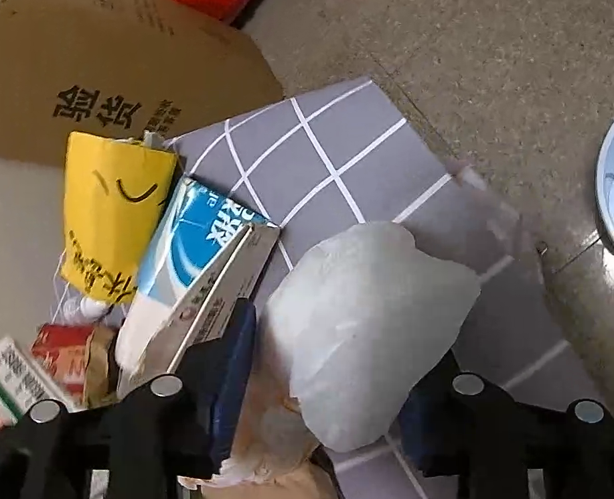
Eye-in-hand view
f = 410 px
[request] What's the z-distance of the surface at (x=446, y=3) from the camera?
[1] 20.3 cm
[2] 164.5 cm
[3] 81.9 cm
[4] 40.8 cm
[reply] [3]
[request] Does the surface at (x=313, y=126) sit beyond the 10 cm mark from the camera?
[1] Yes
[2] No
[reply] [1]
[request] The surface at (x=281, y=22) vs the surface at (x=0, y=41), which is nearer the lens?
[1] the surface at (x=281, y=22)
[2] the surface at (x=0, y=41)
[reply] [2]
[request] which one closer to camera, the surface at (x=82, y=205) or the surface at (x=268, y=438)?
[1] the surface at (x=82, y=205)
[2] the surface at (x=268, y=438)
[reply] [2]
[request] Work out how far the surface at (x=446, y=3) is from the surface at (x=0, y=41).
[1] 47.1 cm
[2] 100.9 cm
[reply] [2]
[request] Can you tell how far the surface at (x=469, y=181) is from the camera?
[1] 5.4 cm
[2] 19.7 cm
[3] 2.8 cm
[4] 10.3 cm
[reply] [2]
